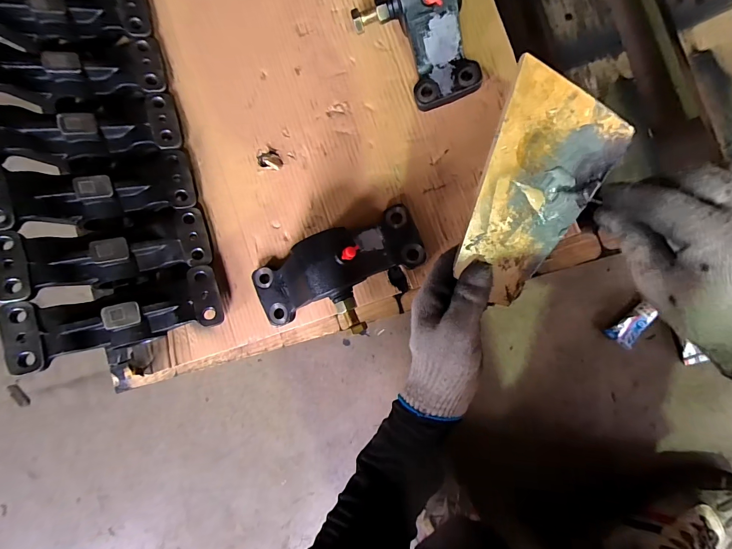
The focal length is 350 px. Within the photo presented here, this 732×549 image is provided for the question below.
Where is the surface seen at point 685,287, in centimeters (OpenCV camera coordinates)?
(21.0, 0.8, 22.9)

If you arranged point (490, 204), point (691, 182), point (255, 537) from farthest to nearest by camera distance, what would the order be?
1. point (255, 537)
2. point (490, 204)
3. point (691, 182)

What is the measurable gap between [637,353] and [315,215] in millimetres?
505

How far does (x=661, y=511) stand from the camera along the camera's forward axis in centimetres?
45.8

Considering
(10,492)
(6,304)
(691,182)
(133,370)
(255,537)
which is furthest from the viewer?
(10,492)

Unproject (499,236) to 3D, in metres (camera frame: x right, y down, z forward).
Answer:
(0.118, -0.033, 0.306)

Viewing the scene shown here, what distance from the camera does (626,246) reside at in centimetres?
26.3

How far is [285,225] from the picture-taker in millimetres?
478

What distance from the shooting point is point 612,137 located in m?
0.282

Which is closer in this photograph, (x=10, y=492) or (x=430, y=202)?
(x=430, y=202)

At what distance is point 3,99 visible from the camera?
1.420 ft

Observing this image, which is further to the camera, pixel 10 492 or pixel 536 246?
pixel 10 492

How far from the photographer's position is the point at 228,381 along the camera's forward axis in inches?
24.82

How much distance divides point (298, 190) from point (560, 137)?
1.036ft

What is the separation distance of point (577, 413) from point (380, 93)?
1.792ft

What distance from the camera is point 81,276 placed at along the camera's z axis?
0.447m

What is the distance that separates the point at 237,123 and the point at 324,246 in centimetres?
24.8

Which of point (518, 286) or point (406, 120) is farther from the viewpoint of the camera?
point (406, 120)

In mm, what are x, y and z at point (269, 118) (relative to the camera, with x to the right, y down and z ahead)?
(-132, -214, 478)

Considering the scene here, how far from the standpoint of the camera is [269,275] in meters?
0.464

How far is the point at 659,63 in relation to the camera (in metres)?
0.501

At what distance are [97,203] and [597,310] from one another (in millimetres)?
719

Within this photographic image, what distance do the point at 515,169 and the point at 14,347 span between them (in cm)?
57.5
